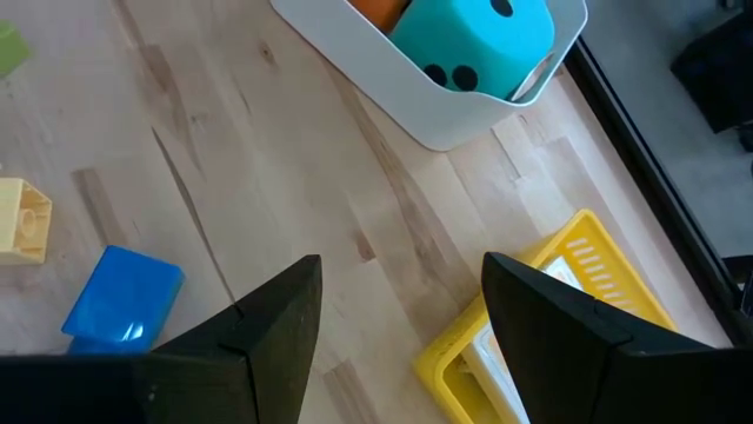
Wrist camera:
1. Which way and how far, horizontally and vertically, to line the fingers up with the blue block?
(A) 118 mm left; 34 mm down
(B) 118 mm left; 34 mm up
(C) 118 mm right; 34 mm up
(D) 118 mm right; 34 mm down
A
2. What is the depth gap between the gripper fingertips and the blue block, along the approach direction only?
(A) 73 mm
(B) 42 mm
B
